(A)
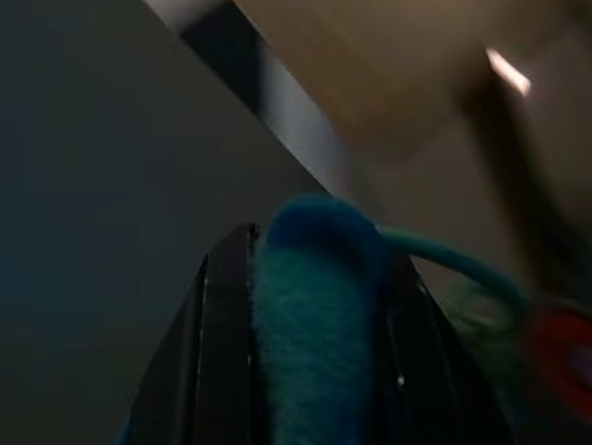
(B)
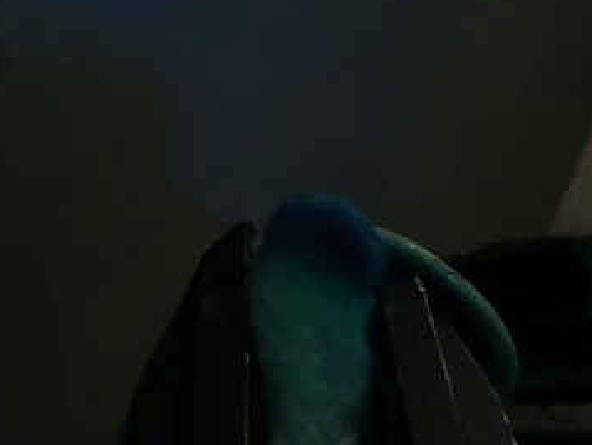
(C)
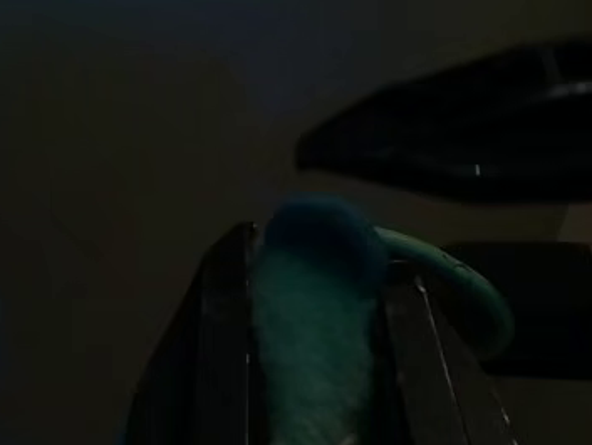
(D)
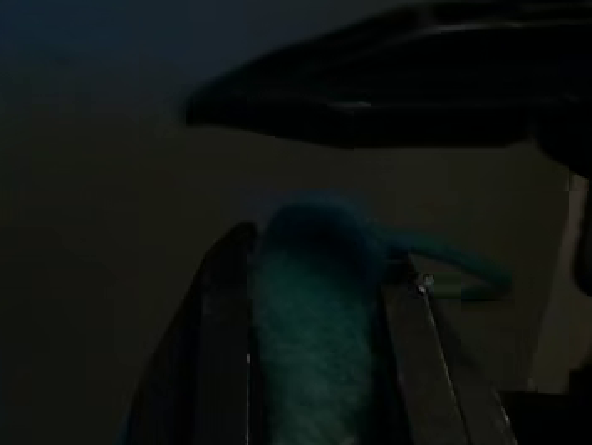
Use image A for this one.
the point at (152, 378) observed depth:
3.0 in
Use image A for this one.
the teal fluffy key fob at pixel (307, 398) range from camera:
2.9 in
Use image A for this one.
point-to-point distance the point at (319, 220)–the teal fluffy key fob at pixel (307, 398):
1.0 in
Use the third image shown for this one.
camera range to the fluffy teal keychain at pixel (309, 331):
3.3 in
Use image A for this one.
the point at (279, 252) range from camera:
3.5 in
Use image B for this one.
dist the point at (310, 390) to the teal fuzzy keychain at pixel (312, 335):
0.3 in
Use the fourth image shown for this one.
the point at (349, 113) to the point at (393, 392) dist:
1.7 in
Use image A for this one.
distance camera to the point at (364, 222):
3.5 in
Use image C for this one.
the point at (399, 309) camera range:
3.4 in
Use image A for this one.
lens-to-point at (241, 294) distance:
3.3 in
